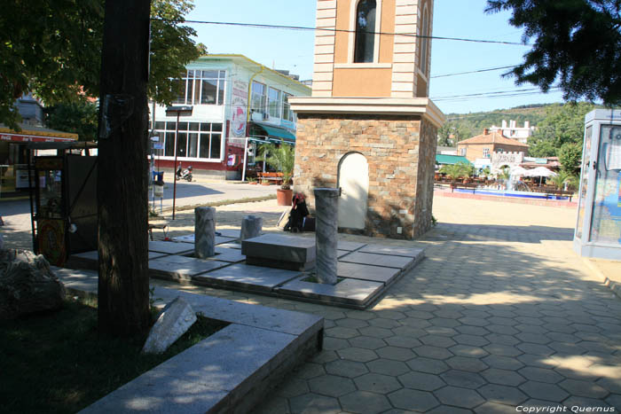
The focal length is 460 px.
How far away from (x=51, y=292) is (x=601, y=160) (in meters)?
10.2

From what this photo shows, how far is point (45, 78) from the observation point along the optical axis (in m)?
6.79

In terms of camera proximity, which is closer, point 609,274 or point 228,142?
point 609,274

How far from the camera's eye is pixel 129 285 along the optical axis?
357 centimetres

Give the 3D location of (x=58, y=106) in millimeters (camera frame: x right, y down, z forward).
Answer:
(-15960, -6339, 28938)

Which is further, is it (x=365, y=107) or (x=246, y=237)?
(x=365, y=107)

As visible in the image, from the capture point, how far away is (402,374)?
376 centimetres

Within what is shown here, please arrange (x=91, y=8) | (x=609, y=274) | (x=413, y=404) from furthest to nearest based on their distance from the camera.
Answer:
(x=609, y=274) > (x=91, y=8) > (x=413, y=404)

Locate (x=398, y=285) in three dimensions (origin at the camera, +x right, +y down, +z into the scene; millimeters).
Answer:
(1316, 1164, 6820)

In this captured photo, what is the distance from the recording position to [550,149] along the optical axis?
259 feet

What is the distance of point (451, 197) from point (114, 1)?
92.3ft

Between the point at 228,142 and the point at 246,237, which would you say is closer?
the point at 246,237

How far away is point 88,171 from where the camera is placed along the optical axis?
6.85 metres

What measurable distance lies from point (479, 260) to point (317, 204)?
15.7ft

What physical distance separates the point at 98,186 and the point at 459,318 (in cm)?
408

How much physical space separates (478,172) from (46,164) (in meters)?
61.8

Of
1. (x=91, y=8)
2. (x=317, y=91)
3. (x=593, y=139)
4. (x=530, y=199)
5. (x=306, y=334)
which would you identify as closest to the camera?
(x=306, y=334)

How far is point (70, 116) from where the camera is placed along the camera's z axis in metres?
28.6

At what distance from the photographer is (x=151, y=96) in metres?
9.84

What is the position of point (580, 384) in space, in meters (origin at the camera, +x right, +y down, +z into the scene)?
(2.17, 1.43, 3.68)

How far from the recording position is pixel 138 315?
364 centimetres

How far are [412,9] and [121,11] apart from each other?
8.95m

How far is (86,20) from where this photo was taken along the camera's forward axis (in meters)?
5.74
